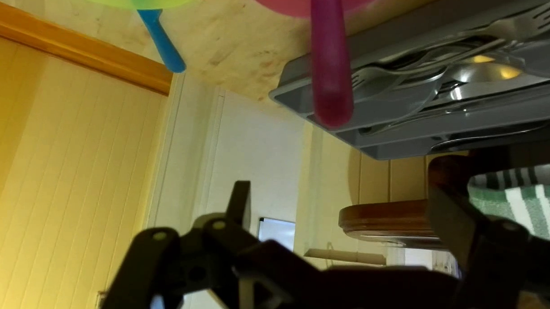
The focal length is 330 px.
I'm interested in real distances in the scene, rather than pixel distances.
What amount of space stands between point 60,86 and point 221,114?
1.337 meters

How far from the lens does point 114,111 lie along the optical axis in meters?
2.552

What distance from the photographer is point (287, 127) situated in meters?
2.126

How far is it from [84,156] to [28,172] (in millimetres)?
340

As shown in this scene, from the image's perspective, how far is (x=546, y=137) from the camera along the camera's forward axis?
0.386 meters

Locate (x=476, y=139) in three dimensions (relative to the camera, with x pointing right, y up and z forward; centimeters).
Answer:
(25.3, 1.8, 41.3)

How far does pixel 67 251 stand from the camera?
7.356 ft

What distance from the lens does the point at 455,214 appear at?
0.134m

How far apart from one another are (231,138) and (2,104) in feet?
5.119

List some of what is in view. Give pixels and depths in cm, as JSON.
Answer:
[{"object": "gray tray", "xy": [295, 72], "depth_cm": 34.6}, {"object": "pink handle", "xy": [330, 62], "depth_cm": 16.9}]

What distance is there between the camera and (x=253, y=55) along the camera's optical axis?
1.200ft

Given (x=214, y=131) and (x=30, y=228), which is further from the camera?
(x=30, y=228)

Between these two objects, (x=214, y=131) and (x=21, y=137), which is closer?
(x=214, y=131)

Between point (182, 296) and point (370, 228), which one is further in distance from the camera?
point (370, 228)

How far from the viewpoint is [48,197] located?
7.299 feet

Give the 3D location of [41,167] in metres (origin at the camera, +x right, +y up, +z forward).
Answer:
(-1.572, -0.089, 2.227)

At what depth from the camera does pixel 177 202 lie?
167.8cm

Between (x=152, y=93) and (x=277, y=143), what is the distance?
1296mm
